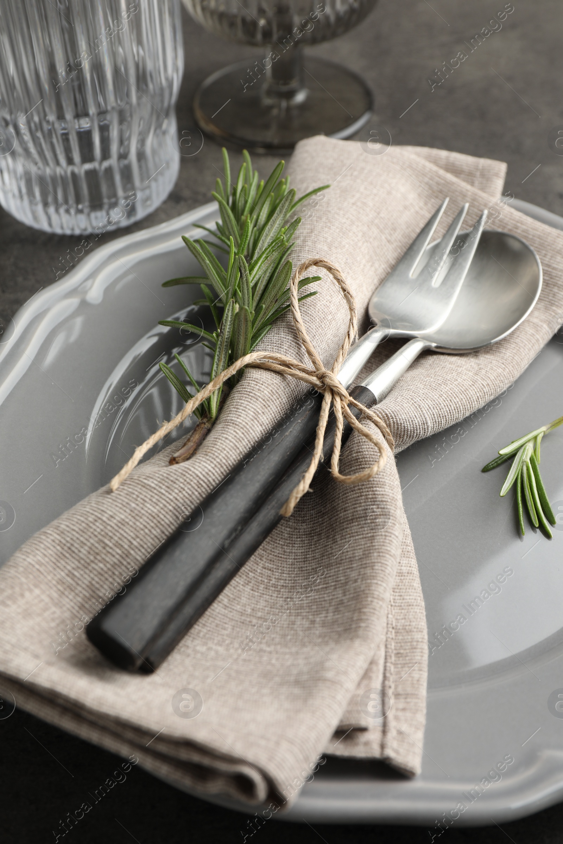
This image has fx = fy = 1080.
What depth does the camera see the silver fork at (417, 289) at? I need it in cm.
Answer: 33.3 centimetres.
What's the camera's distance to the small rosemary sprig on plate at (243, 273)? I need it in cm.
Answer: 30.1 centimetres.
Looking at this photo, what's the depth of the knotted twine at (302, 375)? I need it in cm.
Answer: 28.9 centimetres.
What distance is point (30, 409) from the camera at? I need it in cm.
Answer: 30.3 centimetres.
Please compute the straight-line distance between the silver fork at (417, 289) and the knotted twine at (302, 375). I need it in cm.
Answer: 6.3 centimetres.
Tell which is farther away: point (136, 722) or point (94, 0).
Answer: Point (94, 0).
